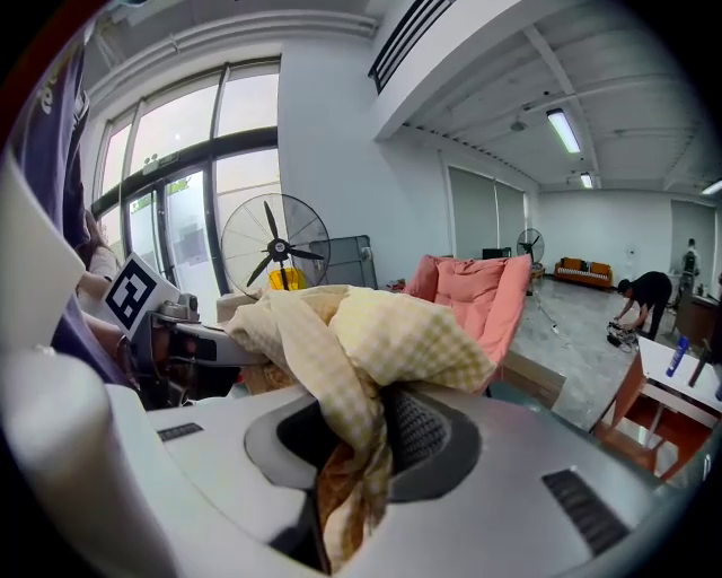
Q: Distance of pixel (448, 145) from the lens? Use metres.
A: 2.15 m
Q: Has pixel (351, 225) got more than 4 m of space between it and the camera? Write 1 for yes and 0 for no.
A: 0
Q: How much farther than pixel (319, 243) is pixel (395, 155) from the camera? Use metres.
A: 0.27 m
